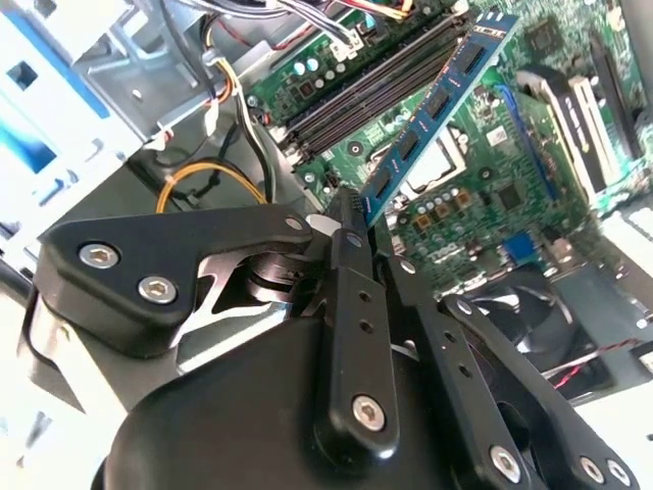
1. How far does the camera sit from the surface at x=198, y=183?
A. 16.3 cm
B. 72.3 cm
C. 34.3 cm
C
2. Say how far the surface at x=561, y=63 is from the surface at x=218, y=257.
A. 29.1 cm
B. 19.3 cm
C. 12.8 cm
D. 44.0 cm
A
3. The surface at x=115, y=273 is how far from the camera?
A. 7.3 cm
B. 11.9 cm
C. 19.3 cm
A
4. how far away is the surface at x=218, y=257 from the camera in this shot
A. 9.4 cm
B. 19.7 cm
A
5. What's the camera's distance to the surface at x=565, y=101?
A. 37.9 cm
B. 22.5 cm
C. 64.0 cm
B
